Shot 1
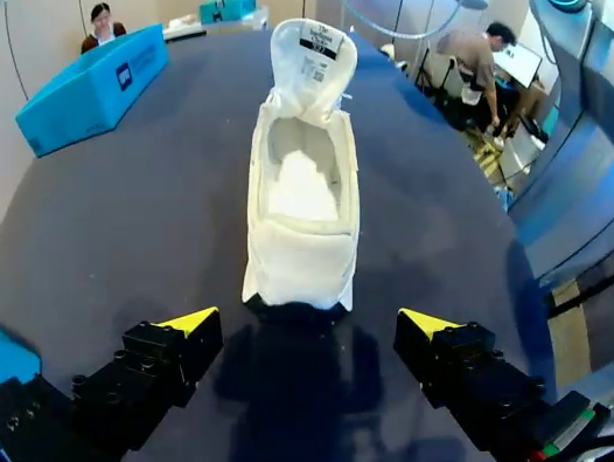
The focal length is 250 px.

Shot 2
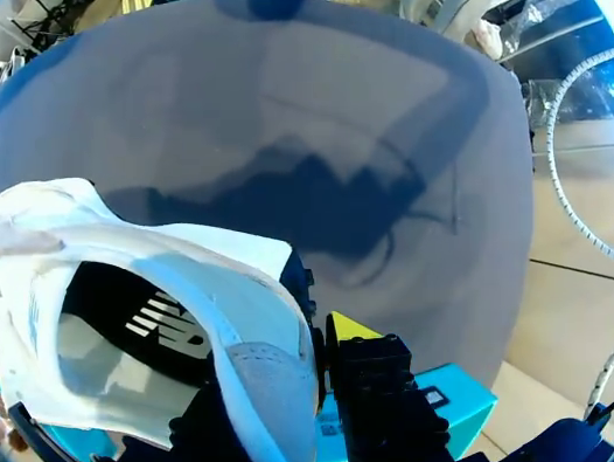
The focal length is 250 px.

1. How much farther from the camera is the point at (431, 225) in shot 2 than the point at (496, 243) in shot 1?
8.7 centimetres
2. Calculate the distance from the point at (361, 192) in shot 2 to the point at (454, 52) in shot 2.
36.0 centimetres
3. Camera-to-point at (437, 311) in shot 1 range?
20.5 centimetres
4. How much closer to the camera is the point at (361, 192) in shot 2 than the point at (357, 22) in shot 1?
110.8 centimetres
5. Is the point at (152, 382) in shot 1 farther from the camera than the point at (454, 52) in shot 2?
no
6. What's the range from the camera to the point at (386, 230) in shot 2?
32.2 centimetres
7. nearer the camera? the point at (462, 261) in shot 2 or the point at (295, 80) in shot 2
the point at (295, 80) in shot 2
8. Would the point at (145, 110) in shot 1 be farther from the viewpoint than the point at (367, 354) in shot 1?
yes
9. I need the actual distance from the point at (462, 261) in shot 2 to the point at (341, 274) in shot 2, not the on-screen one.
21.9 centimetres
